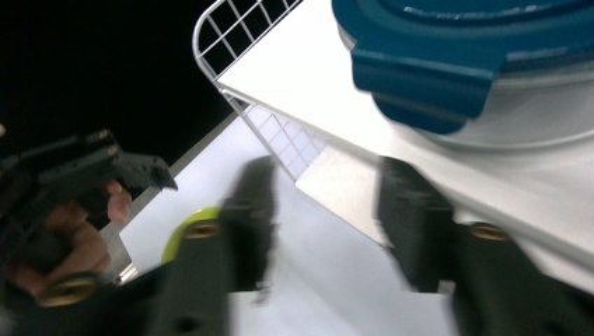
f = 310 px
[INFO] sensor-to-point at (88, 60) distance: 0.68 meters
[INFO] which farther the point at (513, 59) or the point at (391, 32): The point at (391, 32)
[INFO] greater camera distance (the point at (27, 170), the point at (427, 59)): The point at (27, 170)
